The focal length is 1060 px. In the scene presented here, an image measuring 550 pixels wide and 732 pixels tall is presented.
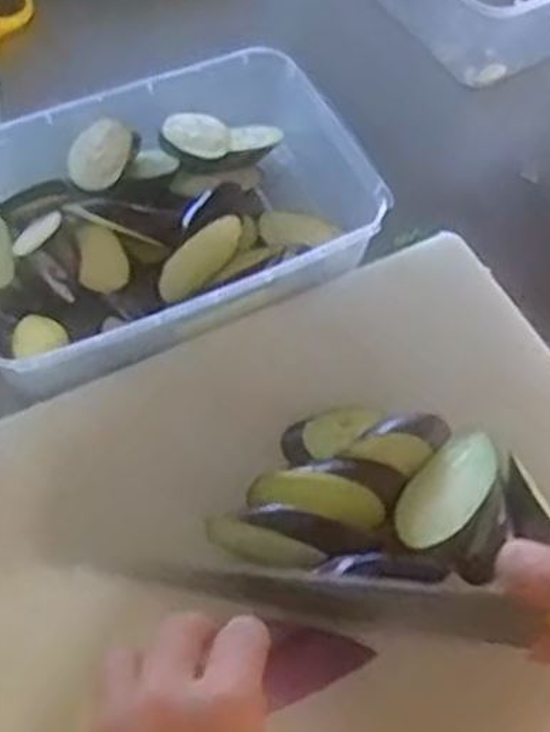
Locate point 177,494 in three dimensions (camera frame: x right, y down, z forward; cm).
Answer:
(-4.6, 6.1, 51.8)

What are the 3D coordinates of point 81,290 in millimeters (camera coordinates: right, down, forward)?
(-102, -40, 561)

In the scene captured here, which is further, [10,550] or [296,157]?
[296,157]

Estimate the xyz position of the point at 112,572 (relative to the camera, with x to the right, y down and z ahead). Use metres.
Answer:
(-0.073, 0.093, 0.492)

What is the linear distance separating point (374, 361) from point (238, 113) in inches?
7.04

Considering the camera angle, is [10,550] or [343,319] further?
[343,319]

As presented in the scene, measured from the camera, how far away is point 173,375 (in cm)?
55.0

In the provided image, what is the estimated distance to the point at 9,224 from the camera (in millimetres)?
583

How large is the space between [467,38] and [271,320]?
0.909ft

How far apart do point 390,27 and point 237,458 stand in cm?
34.4

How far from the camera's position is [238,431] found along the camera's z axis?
54.2 centimetres

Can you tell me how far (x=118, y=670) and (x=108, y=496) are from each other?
0.129 m

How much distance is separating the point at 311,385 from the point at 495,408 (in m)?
0.096

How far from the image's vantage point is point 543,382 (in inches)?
21.62

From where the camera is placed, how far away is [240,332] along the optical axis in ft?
1.859

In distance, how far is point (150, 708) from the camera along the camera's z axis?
0.363 meters

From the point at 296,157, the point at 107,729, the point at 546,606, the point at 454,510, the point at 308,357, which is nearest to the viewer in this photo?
the point at 107,729

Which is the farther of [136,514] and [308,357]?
[308,357]

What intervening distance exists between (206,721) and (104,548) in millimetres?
156

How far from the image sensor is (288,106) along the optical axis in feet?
2.049

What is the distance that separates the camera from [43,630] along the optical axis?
1.547 feet

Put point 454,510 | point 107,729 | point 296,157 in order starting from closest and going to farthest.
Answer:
point 107,729 < point 454,510 < point 296,157

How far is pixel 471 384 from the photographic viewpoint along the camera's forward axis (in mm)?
555
